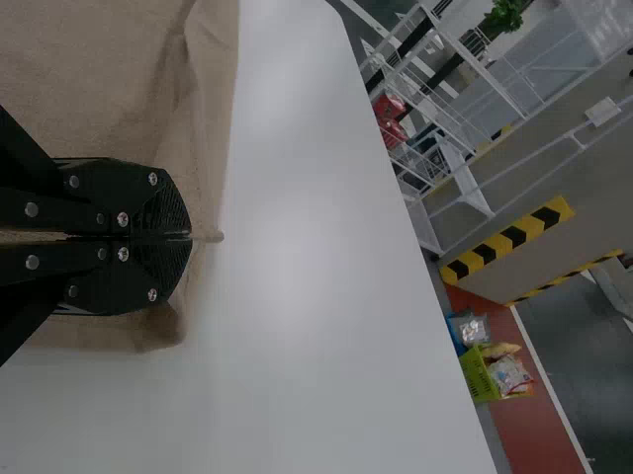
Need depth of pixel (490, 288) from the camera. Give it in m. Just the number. 2.560
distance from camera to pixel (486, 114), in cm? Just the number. 243.8
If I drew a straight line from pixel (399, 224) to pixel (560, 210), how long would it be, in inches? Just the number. 71.7
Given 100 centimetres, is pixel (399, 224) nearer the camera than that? Yep
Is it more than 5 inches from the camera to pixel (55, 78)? Yep
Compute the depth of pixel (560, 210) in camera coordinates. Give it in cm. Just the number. 199.6
